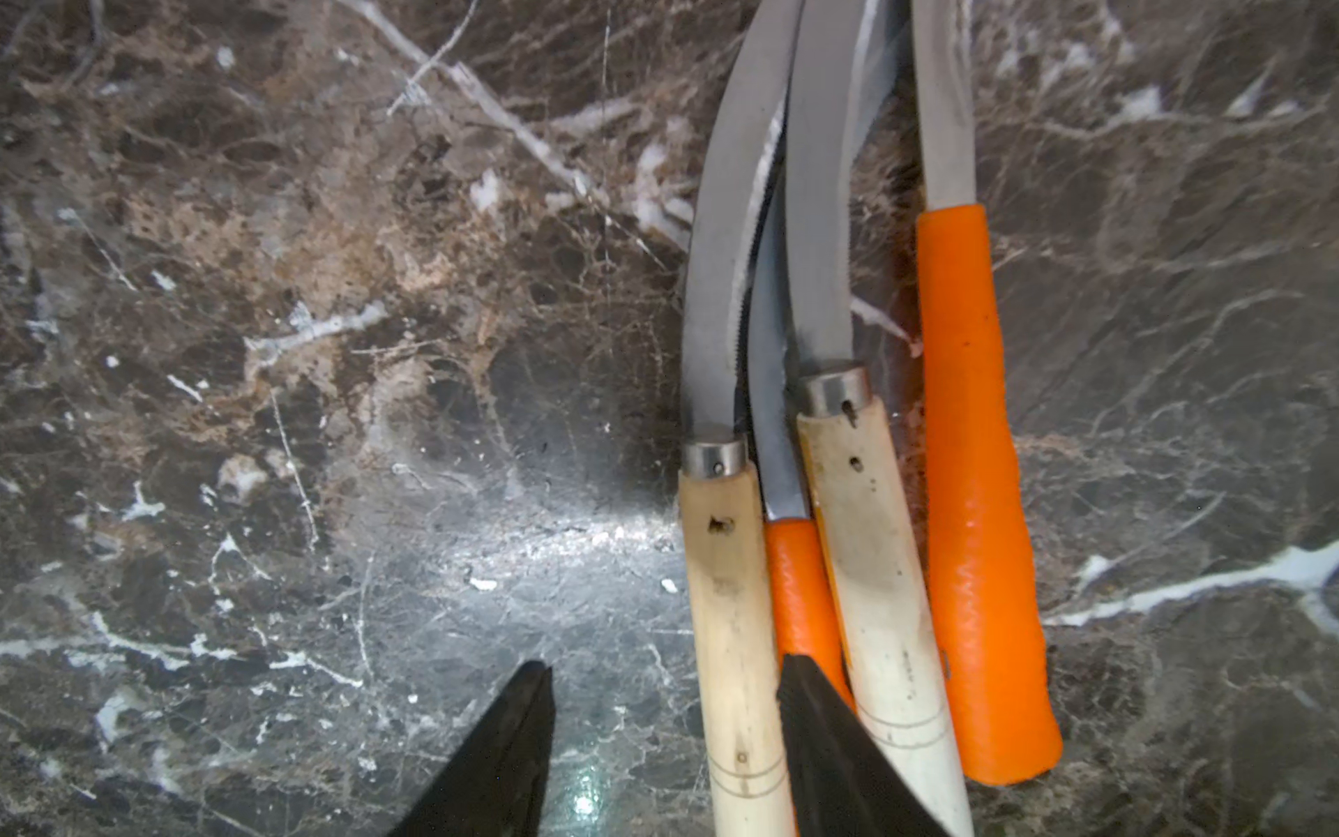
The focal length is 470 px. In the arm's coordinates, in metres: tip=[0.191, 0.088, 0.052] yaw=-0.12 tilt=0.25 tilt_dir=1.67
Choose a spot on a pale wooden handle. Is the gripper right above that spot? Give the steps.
Pale wooden handle: pixel (718, 503)
Spot straight below the gripper: (679, 561)
Offset right in the picture ≈ 0.011 m
Offset up in the picture ≈ 0.026 m
Picture right, in the arm's axes = (cos(yaw), sin(yaw)) = (cos(-0.12), sin(-0.12)) = (0.993, -0.120)
Picture up, in the arm's axes = (-sin(yaw), cos(yaw)) = (0.120, 0.993)
Move = offset right × picture right + offset up × picture up = 0.011 × (0.993, -0.120) + 0.026 × (0.120, 0.993) = (0.014, 0.024) m
New position = tip + move = (0.191, 0.088) + (0.014, 0.024) = (0.205, 0.112) m
Length of the move = √(0.014² + 0.024²) = 0.028 m
Lined up (within 0.02 m)? 0.028 ≥ 0.02, so no
